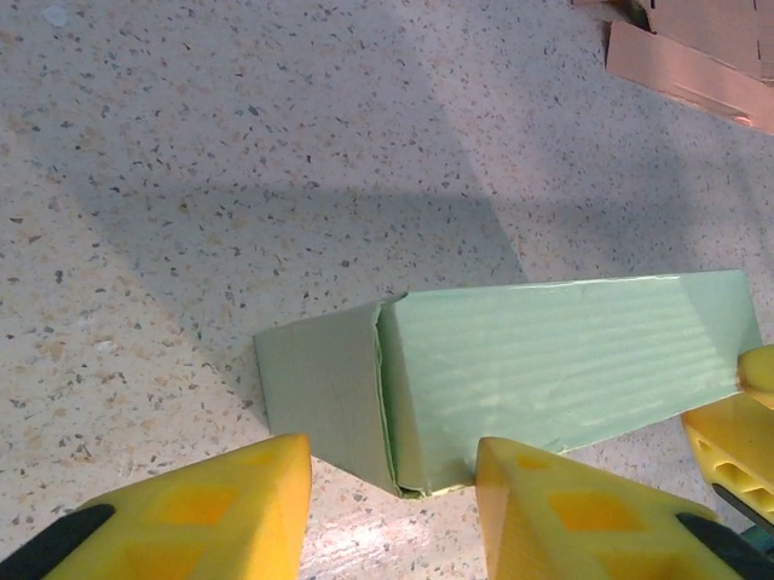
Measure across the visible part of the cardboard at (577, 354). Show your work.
Actual span ≈ 17.4 cm
Edges: (272, 431), (753, 311)
Span in the image = √((753 − 272)² + (431 − 311)²) = 496 px
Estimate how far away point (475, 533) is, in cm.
21.6
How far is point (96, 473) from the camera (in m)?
0.152
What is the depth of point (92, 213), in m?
0.163
